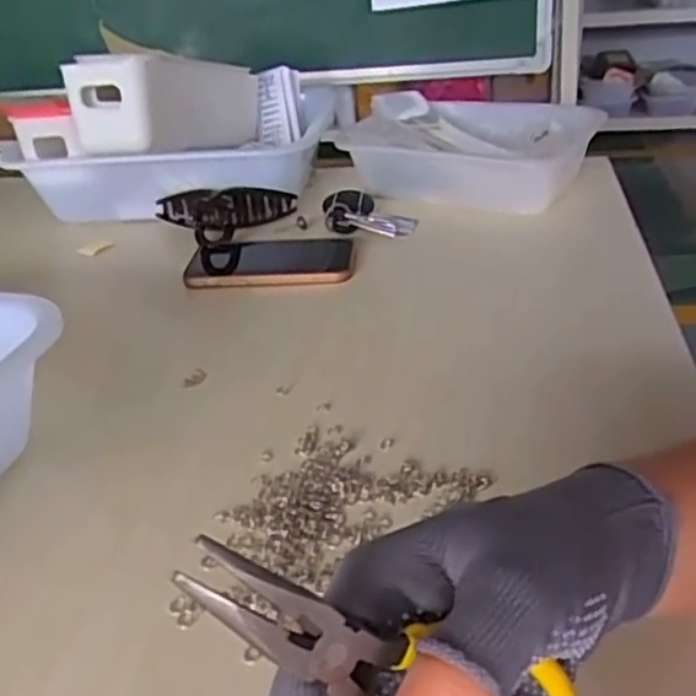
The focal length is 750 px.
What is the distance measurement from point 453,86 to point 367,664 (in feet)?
3.026

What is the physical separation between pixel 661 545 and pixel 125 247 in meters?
0.622

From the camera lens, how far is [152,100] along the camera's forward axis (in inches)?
26.79

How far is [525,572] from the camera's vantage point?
0.192 m

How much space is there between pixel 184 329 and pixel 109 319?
0.093m

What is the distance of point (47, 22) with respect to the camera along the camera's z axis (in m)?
1.095

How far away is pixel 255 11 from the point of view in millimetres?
1036

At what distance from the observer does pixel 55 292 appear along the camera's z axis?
2.317 ft

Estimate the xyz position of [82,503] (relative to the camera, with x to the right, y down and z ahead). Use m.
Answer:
(-0.155, 0.091, 0.441)

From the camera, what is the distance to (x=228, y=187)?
76.1 cm

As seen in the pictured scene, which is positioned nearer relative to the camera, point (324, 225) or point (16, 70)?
point (324, 225)

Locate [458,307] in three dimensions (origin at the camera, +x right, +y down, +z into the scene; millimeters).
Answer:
(84, -31, 568)

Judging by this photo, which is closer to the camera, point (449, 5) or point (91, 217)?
point (91, 217)

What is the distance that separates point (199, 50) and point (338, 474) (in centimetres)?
92.1

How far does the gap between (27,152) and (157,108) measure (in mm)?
171

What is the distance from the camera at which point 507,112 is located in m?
0.828

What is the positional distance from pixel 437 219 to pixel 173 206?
10.65 inches

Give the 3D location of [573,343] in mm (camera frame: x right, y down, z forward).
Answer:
(163, -4, 536)

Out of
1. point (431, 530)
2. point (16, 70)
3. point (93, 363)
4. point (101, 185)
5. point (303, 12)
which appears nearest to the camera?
point (431, 530)

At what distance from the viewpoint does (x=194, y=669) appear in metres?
0.327

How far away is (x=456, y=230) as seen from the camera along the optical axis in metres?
0.716

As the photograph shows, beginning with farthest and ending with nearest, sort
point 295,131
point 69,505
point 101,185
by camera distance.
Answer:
point 295,131 → point 101,185 → point 69,505
